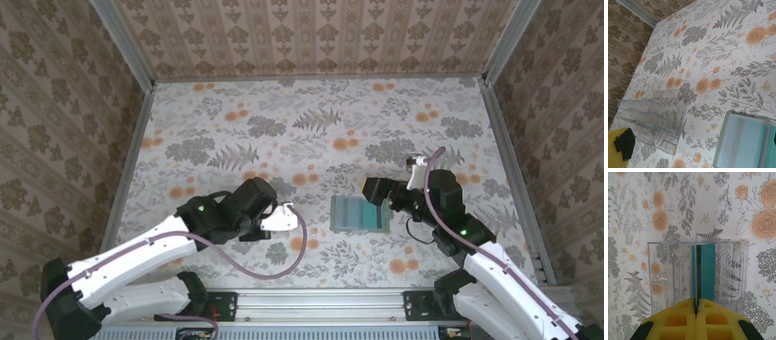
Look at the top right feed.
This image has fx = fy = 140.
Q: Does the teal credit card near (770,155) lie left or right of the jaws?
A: right
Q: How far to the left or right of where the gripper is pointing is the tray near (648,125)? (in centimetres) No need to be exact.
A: left by 17 centimetres
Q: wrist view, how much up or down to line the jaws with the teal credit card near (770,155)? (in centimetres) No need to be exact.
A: down by 11 centimetres
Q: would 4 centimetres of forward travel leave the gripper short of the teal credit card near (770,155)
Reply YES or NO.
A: YES
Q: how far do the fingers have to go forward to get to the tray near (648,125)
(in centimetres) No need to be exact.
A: 28 centimetres
